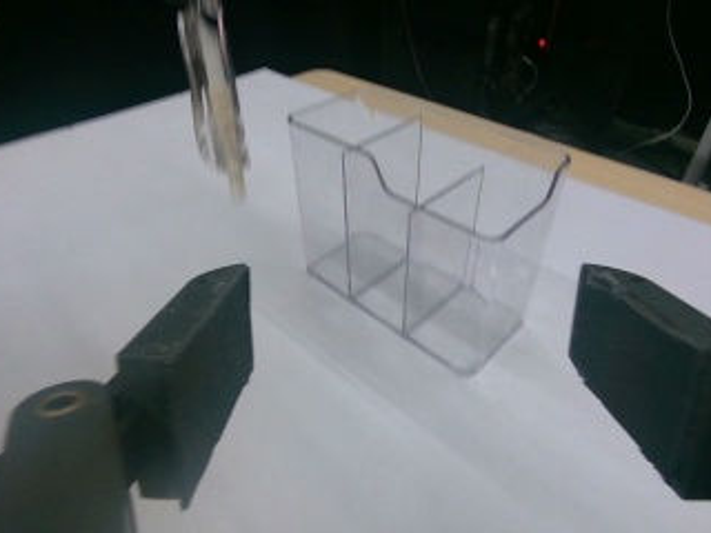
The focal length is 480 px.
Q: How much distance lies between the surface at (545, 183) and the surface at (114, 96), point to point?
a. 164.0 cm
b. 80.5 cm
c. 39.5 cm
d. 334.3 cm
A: b. 80.5 cm
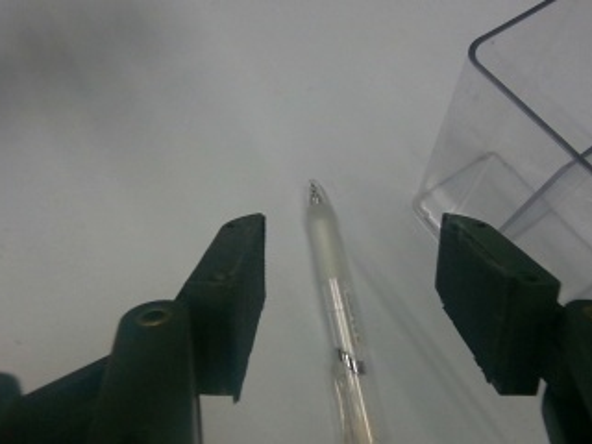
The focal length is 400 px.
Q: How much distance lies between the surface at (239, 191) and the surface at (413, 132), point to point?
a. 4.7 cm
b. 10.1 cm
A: b. 10.1 cm
